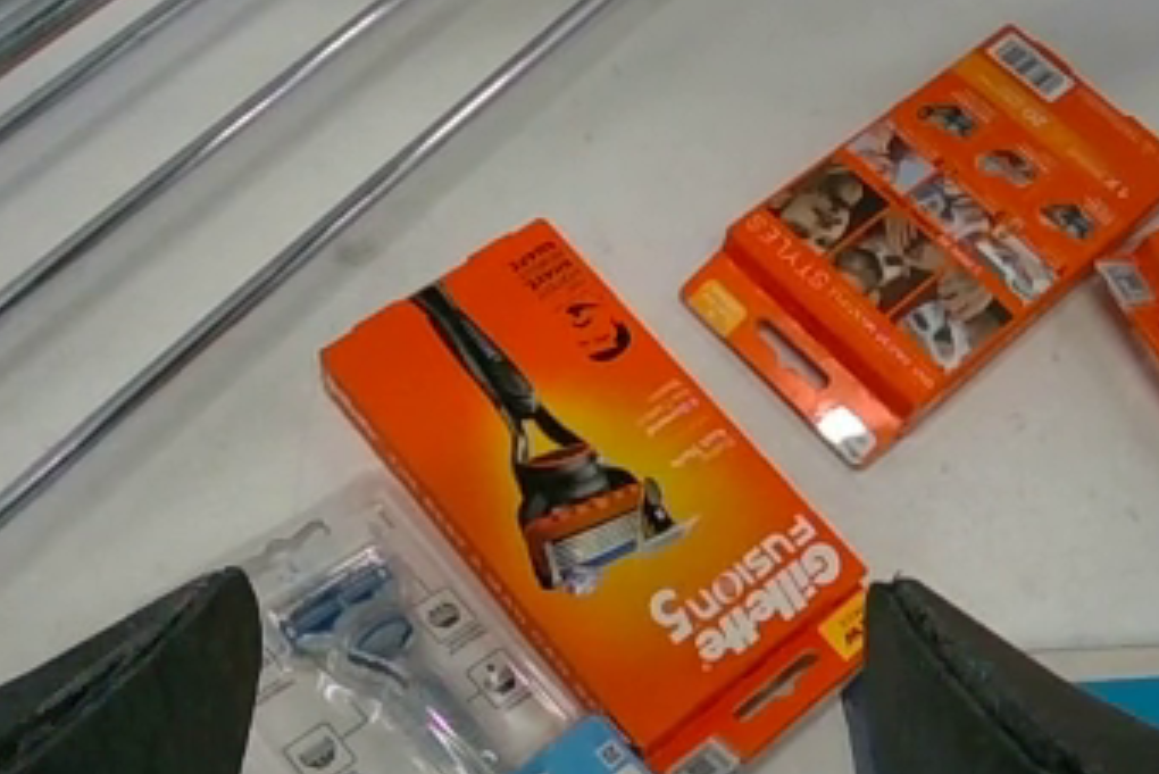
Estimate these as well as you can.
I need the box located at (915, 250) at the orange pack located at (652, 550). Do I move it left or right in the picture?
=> Left
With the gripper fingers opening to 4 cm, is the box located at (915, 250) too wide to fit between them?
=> Yes
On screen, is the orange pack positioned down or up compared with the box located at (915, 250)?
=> Down
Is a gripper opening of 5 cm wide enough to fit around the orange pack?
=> No
